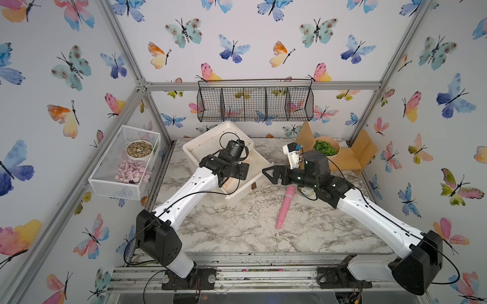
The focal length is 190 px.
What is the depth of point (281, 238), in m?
0.857
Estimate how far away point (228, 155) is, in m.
0.613
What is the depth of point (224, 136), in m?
0.675
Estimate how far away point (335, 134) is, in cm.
124.7
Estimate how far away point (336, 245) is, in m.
0.838
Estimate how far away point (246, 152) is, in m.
0.651
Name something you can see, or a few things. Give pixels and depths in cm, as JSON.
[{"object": "pink toy microphone", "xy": [291, 189], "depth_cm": 96.2}, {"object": "pink flower petals pile", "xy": [137, 173], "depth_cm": 64.5}, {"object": "peach pot green plant", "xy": [328, 145], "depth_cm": 94.1}, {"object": "white bowl of seeds", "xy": [140, 150], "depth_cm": 73.5}, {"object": "wooden shelf stand", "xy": [350, 156], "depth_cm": 106.5}]
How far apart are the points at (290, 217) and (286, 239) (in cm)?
10.6
